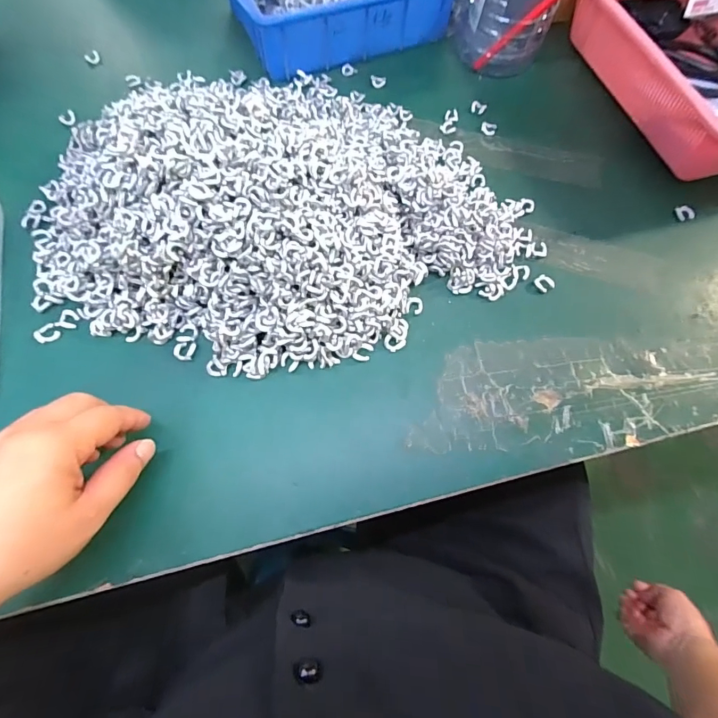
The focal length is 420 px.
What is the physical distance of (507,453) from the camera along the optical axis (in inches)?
12.59

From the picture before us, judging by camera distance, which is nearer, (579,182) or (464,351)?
(464,351)

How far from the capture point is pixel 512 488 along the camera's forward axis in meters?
0.41

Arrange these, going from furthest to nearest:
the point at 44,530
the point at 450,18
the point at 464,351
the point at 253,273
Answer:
the point at 450,18 > the point at 464,351 > the point at 253,273 > the point at 44,530

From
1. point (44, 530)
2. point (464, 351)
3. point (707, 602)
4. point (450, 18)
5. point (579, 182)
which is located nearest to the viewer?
point (44, 530)

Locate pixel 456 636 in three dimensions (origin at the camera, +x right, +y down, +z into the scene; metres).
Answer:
(0.049, 0.137, 0.228)

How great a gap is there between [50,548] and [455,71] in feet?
1.81

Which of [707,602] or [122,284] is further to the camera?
[707,602]

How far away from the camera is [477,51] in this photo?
44.2 cm

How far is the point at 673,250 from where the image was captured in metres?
0.39

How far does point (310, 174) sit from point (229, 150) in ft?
0.21

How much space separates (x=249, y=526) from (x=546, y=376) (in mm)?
248

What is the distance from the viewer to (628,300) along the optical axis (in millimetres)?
366

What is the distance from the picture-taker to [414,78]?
44.8 cm

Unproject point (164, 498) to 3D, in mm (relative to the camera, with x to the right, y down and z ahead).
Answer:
(-130, 91, 294)

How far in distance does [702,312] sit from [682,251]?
6.6 centimetres

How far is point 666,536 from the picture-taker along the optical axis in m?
1.01

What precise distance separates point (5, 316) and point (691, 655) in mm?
702

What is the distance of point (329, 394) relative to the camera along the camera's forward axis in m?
0.33

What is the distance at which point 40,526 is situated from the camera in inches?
8.72

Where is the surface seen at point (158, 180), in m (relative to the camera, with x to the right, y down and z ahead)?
(-0.151, -0.136, 0.306)

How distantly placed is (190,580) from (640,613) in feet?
1.81

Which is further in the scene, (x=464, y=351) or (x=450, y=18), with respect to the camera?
(x=450, y=18)
